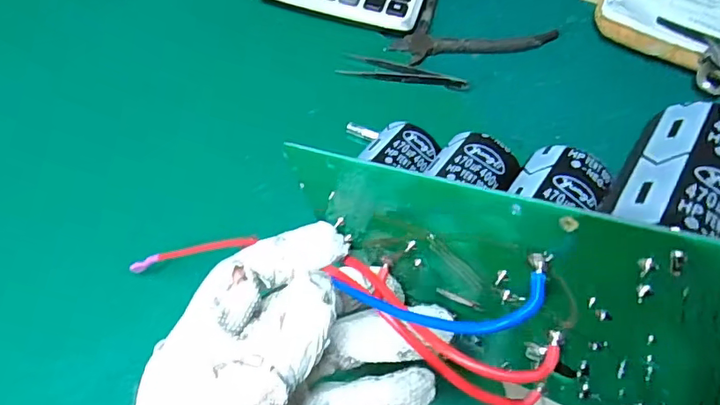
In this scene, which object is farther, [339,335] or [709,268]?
[339,335]

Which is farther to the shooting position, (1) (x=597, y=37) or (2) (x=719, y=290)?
(1) (x=597, y=37)

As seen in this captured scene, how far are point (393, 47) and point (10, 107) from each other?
1.131 ft

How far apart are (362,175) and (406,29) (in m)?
0.274

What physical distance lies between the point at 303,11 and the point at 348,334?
0.361 m

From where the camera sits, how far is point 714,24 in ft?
1.547

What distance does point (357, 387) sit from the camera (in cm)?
18.5

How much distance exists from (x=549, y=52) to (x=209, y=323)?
407 mm

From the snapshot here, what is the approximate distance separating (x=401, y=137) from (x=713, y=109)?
0.369 ft

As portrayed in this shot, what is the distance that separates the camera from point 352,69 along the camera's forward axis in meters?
0.446

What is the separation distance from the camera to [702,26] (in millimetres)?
469

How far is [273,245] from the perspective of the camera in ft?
0.656

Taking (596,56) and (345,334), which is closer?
(345,334)

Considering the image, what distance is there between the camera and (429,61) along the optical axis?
0.449 meters

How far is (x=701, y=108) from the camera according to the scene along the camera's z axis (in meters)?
0.143

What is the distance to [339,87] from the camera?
44.2 cm

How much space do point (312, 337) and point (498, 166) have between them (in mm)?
95

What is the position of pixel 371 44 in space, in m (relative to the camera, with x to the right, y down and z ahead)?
(0.010, -0.141, 0.459)

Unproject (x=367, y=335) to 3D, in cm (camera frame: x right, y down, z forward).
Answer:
(0.3, 5.1, 19.8)

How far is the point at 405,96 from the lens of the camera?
0.432m

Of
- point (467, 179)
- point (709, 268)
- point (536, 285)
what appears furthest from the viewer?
point (467, 179)

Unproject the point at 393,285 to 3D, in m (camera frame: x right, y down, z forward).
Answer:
(0.014, 0.034, 0.211)

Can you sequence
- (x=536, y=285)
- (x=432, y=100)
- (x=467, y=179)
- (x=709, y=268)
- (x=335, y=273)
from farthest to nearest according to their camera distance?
1. (x=432, y=100)
2. (x=335, y=273)
3. (x=467, y=179)
4. (x=536, y=285)
5. (x=709, y=268)
